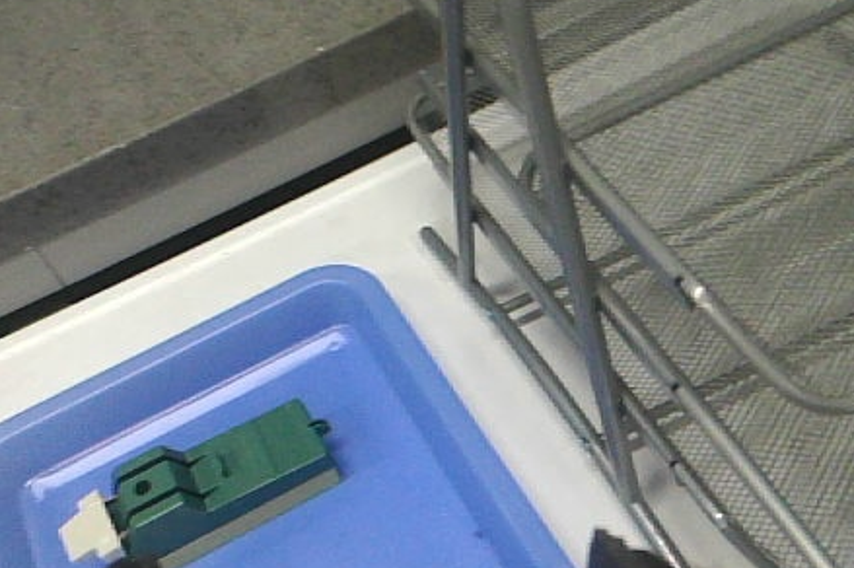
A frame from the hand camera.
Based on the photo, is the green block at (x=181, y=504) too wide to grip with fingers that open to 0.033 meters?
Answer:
yes
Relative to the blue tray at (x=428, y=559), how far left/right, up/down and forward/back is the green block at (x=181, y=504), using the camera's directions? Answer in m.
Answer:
left 0.119, up 0.027, back 0.006
